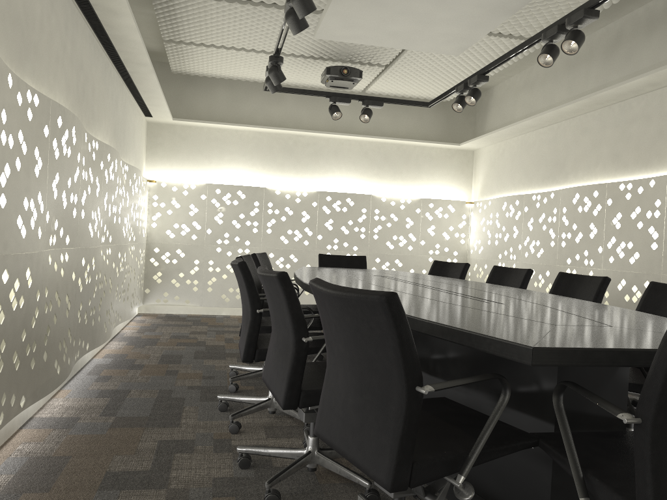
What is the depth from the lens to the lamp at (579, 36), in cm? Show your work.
Edge pixels: (590, 8), (564, 52)
Real size across the line of sight ≈ 26.3 cm
Apparent size = sqrt((590 - 564)^2 + (52 - 8)^2) = 51 px
Focal length ≈ 580 px
Depth = focal length * real size / apparent size = 580 * 26.3 / 51 = 299.1 cm
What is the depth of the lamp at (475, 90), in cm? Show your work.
Edge pixels: (483, 74), (468, 105)
Real size across the line of sight ≈ 24.2 cm
Apparent size = sqrt((483 - 468)^2 + (105 - 74)^2) = 34 px
Depth = focal length * real size / apparent size = 580 * 24.2 / 34 = 412.8 cm
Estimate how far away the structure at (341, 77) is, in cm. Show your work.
Edge pixels: (321, 75), (361, 79)
Real size across the line of sight ≈ 36.5 cm
Apparent size = sqrt((361 - 321)^2 + (79 - 75)^2) = 40 px
Depth = focal length * real size / apparent size = 580 * 36.5 / 40 = 529.2 cm
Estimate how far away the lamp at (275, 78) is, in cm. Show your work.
Edge pixels: (274, 64), (274, 92)
Real size across the line of sight ≈ 20.0 cm
Apparent size = 92 - 64 = 28 px
Depth = focal length * real size / apparent size = 580 * 20.0 / 28 = 414.3 cm
